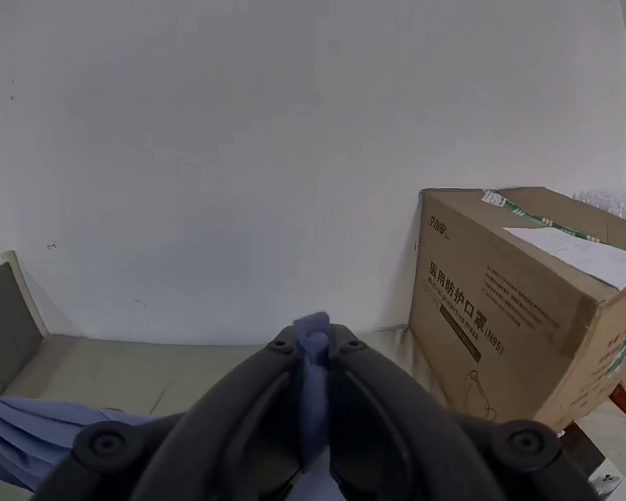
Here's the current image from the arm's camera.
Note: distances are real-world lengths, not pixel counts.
The estimated distance from pixel (74, 157) to pixel (281, 89) is 0.663 metres.
Pixel (282, 50) appears at a camera distance of 0.605 metres.
Judging by eye, pixel (60, 208) is 0.695 metres from the camera.
The camera sees pixel (102, 137) at a depth of 0.631 metres.
The camera sees pixel (412, 331) at a depth of 0.966 metres.
The camera sees pixel (281, 89) at a depth of 0.651 metres.
